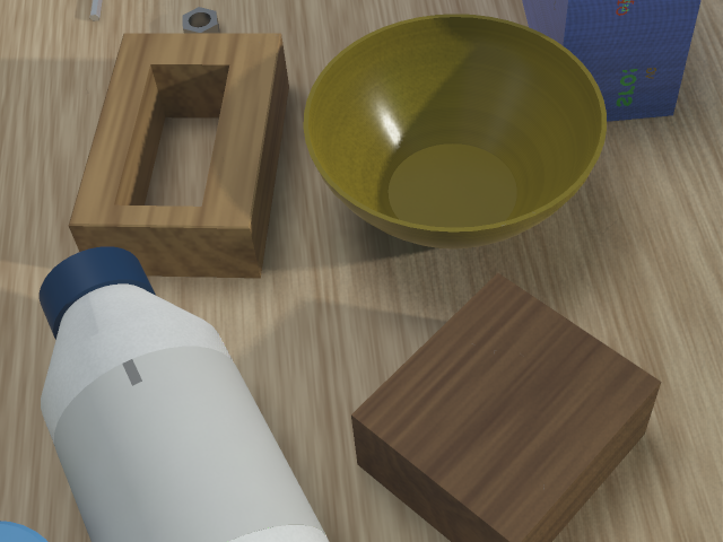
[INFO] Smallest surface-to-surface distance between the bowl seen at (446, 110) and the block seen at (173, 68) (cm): 1.8
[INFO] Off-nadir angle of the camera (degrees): 37
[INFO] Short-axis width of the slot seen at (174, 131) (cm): 2.7
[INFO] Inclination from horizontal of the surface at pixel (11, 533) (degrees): 0
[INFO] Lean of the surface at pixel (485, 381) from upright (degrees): 90
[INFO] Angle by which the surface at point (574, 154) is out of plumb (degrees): 32
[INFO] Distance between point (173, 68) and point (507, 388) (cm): 16.5
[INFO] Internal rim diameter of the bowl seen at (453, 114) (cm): 8.7
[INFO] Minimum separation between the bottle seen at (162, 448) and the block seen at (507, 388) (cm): 2.0
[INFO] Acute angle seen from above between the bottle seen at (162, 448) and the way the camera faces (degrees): 23
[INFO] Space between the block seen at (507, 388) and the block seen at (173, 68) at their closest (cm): 6.7
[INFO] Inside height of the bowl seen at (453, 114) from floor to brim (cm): 3.5
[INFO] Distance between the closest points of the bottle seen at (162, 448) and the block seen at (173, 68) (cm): 1.4
